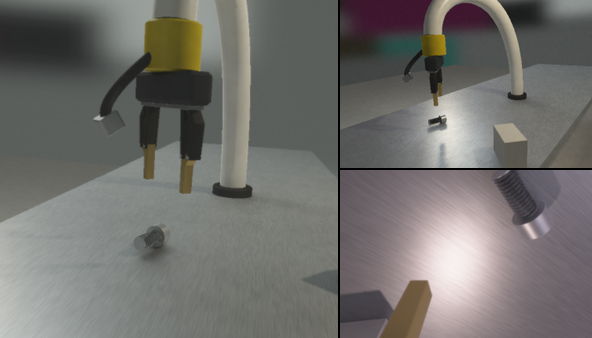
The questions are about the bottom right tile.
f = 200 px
1. At what distance from the camera does the bolt at pixel column 522, row 203 appear?
Roughly 155 millimetres from the viewpoint.
2. Identify whether the bolt at pixel column 522, row 203 is left or right of the gripper in the image.
Easy: right.
